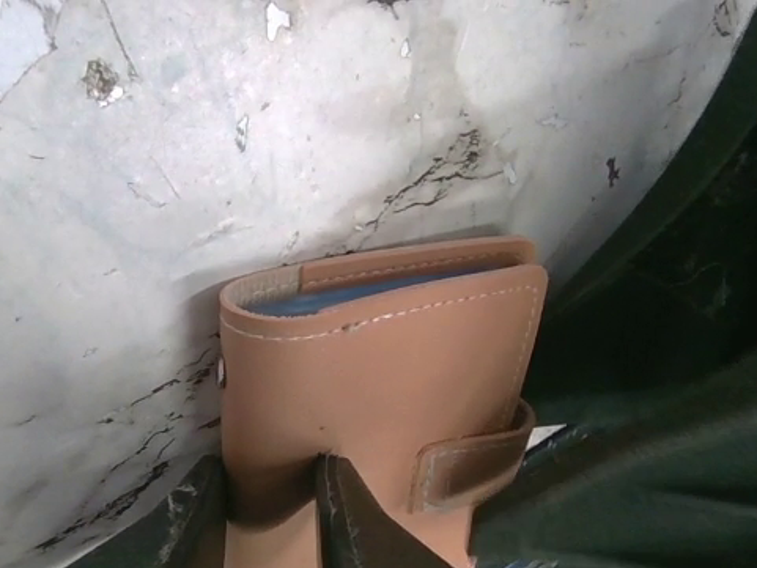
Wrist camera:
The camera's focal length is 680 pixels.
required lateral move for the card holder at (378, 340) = right
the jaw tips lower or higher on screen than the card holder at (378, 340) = lower
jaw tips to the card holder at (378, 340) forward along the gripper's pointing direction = 0.9 cm
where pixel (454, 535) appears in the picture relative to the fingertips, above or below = below
